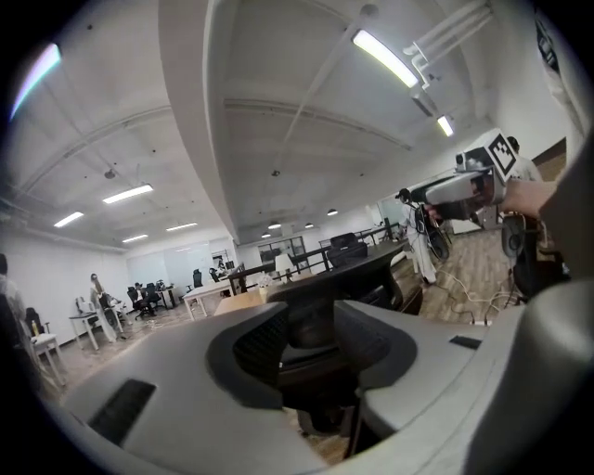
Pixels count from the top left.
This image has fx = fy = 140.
- lens-to-spot at pixel <362, 254> distance: 5.3 ft
- the spot at pixel <423, 277> observed depth: 6.2 ft
- real distance the spot at pixel <362, 254> to the spot at pixel <423, 277>: 4.7 ft
